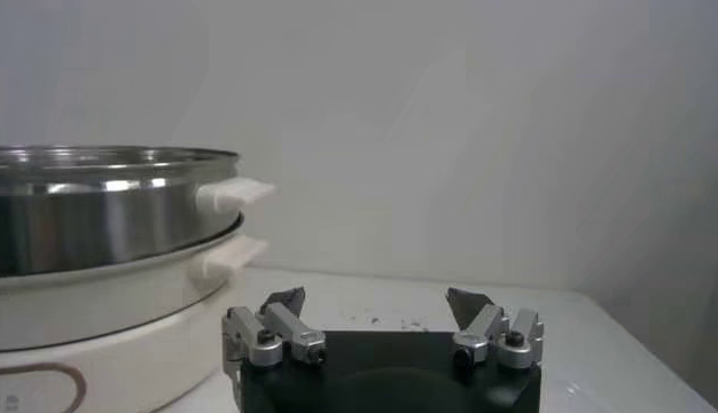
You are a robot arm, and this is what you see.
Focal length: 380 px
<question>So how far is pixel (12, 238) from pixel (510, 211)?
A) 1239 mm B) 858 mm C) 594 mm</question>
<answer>C</answer>
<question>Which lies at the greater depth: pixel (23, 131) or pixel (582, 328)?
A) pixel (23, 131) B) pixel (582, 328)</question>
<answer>A</answer>
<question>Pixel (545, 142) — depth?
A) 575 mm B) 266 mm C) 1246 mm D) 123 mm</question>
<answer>A</answer>
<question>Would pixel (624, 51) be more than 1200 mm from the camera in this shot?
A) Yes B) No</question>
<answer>B</answer>
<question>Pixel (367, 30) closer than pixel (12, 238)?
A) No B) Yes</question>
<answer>A</answer>
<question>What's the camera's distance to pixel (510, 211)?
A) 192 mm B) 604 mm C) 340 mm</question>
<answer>B</answer>
